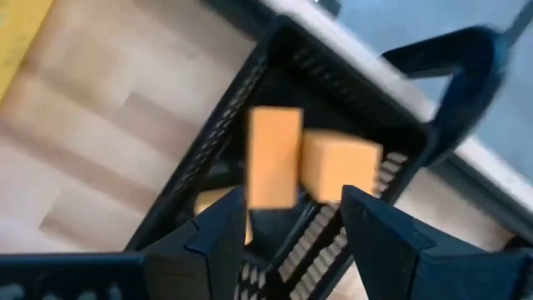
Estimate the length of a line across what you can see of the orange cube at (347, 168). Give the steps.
True span ≈ 4.4 cm
Edges: (300, 163), (379, 173)
Span in pixels = √((379 - 300)² + (173 - 163)²) = 80 px
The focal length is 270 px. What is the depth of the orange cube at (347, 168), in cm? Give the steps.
Distance from the camera = focal length × true span / span in pixels = 270 × 4.4 / 80 = 14.8 cm
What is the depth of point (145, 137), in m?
0.180
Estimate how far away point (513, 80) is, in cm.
21.1
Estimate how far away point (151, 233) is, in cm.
14.1
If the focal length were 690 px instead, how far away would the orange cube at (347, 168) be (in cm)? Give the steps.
Distance from the camera = focal length × true span / span in pixels = 690 × 4.4 / 80 = 38.0 cm
